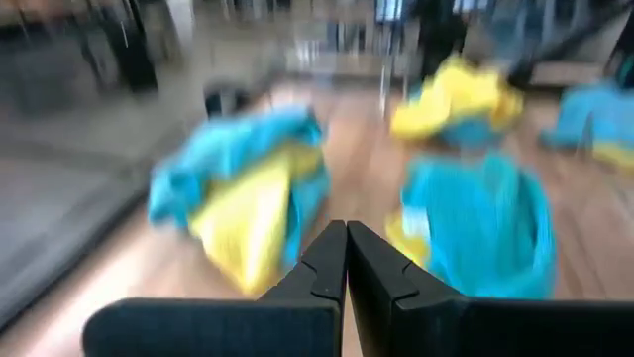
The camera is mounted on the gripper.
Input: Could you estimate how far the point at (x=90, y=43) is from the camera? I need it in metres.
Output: 3.221 m, roughly.
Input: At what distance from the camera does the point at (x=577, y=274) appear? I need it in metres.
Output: The depth is 0.313 m.
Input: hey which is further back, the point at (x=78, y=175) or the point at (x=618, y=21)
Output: The more distant is the point at (x=78, y=175).
